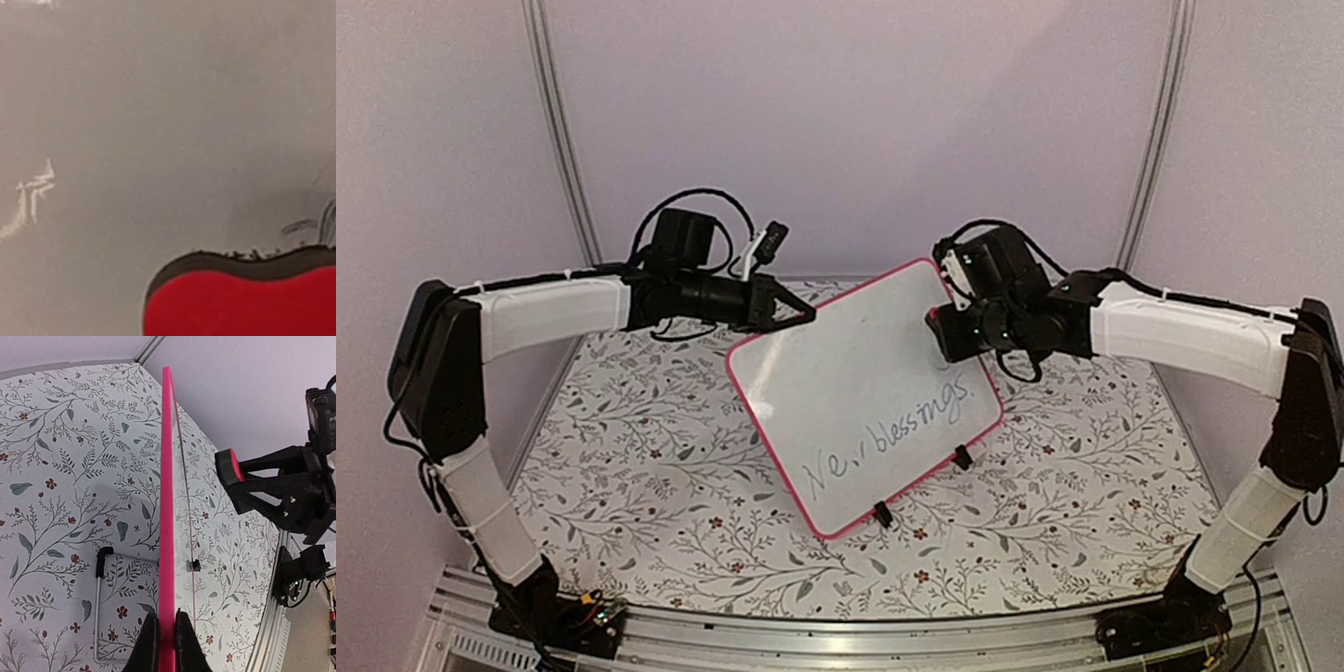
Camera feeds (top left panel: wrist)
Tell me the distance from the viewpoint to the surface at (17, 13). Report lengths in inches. 4.6
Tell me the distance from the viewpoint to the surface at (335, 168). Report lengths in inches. 5.2
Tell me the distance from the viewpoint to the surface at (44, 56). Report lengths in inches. 4.8
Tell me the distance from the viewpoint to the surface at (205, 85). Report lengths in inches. 4.9
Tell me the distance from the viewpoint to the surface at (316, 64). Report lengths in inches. 4.9
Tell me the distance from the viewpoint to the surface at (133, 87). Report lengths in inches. 4.9
